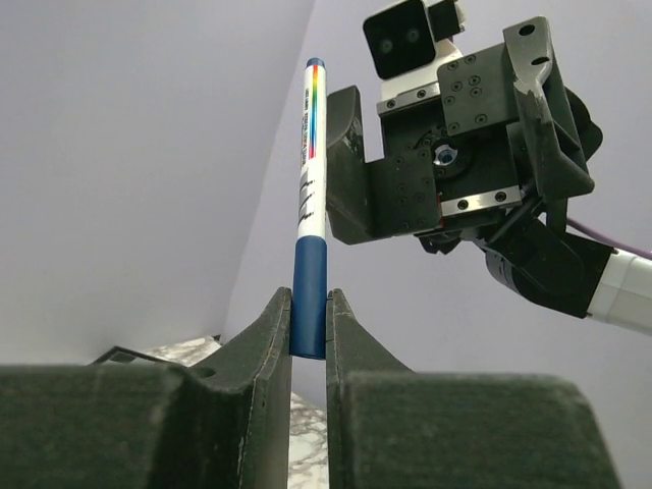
Q: Which is nearer in depth, pixel [469, 163] or pixel [307, 237]? Tell me briefly.
A: Of the two, pixel [469, 163] and pixel [307, 237], the one nearest the camera is pixel [307, 237].
Q: Would you say pixel [283, 189] is behind pixel [115, 77], depth-wise, from the camera's view? Reply YES or NO.
A: YES
Q: Between pixel [197, 243] and pixel [309, 88], what's closest to the camera? Tell me briefly.
A: From the camera's viewpoint, the closer of pixel [197, 243] and pixel [309, 88] is pixel [309, 88].
